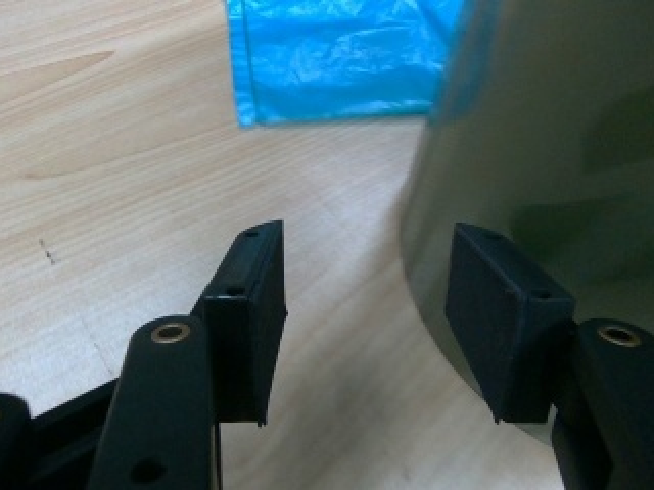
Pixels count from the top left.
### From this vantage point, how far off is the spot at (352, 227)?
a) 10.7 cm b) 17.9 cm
b

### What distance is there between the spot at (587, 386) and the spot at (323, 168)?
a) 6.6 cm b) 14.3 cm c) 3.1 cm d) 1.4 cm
b

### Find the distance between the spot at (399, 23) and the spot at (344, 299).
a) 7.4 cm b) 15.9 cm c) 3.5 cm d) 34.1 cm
b

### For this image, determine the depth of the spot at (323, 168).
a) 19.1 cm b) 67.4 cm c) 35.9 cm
a

